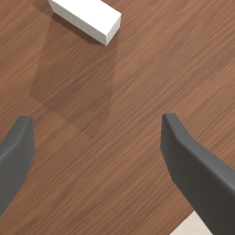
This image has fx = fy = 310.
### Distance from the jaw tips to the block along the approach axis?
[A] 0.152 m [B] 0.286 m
[B] 0.286 m

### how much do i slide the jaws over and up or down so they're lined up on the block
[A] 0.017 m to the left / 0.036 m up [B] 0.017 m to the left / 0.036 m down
[A] 0.017 m to the left / 0.036 m up

